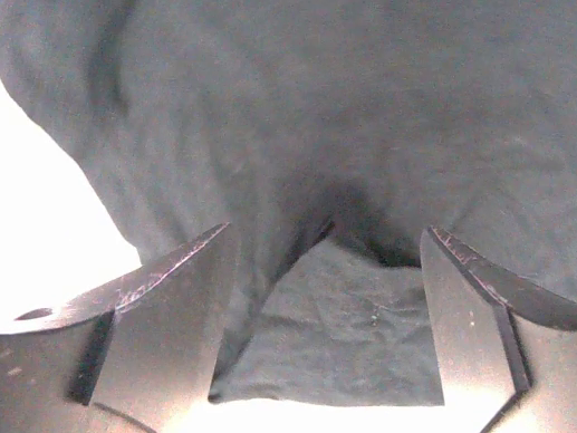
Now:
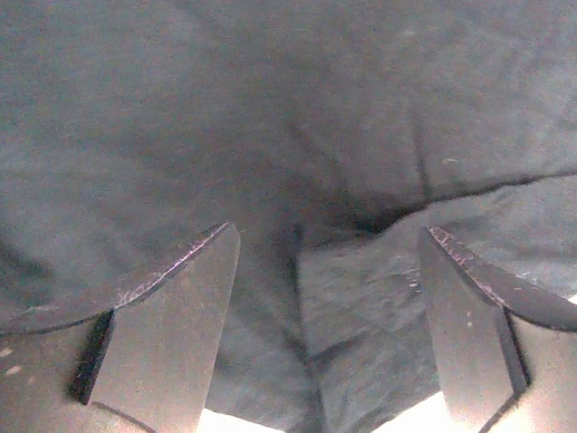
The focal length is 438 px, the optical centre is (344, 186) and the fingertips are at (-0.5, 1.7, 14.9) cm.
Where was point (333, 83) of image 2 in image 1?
[437, 135]
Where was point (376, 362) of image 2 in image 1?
[302, 351]
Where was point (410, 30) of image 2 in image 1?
[523, 140]
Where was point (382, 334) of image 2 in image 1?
[322, 334]
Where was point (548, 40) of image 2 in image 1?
out of view
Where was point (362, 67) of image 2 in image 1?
[468, 139]
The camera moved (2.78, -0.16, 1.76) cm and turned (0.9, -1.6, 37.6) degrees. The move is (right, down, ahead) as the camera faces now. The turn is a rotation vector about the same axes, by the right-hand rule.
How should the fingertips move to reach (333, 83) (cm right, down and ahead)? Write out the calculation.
Match in image 1: (437, 135)
Lens distortion: small
Without the rotation = (437, 135) rotated by (-0.9, 1.6, -37.6) degrees = (400, 91)
Shift in x = 400 − 333 = 67 px
Pixels from centre = 400 − 344 = 56 px
Depth = (focal length × move right − pixels from centre × move ahead) ÷ shift = (438 × 2.78 − 56 × 1.76) ÷ 67 = (1217.64 − 98.56) ÷ 67 = 1119.08 ÷ 67 = 16.7 cm
Right of the camera = (x − centre x) × depth ÷ focal length = (333 − 344) × 16.7 ÷ 438 = -0.4 cm
Down from the camera = (y − centre y) × depth ÷ focal length = (83 − 186) × 16.7 ÷ 438 = -3.9 cm
Offset = (right, down, depth) − fingertips = (-0.4, -3.9, 16.7) − (-0.5, 1.7, 14.9) = (0.1, -5.6, 1.8) cm
Between the fingers? no
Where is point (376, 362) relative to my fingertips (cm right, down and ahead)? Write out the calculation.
Match in image 1: (302, 351)
Lens distortion: small
Without the rotation = (302, 351) rotated by (-0.9, 1.6, -37.6) degrees = (426, 346)
Shift in x = 426 − 376 = 50 px
Pixels from centre = 426 − 344 = 82 px
Depth = (focal length × move right − pixels from centre × move ahead) ÷ shift = (438 × 2.78 − 82 × 1.76) ÷ 50 = (1217.64 − 144.32) ÷ 50 = 1073.32 ÷ 50 = 21.5 cm
Right of the camera = (x − centre x) × depth ÷ focal length = (376 − 344) × 21.5 ÷ 438 = 1.6 cm
Down from the camera = (y − centre y) × depth ÷ focal length = (362 − 186) × 21.5 ÷ 438 = 8.6 cm
Offset = (right, down, depth) − fingertips = (1.6, 8.6, 21.5) − (-0.5, 1.7, 14.9) = (2.1, 6.9, 6.6) cm
Between the fingers? no
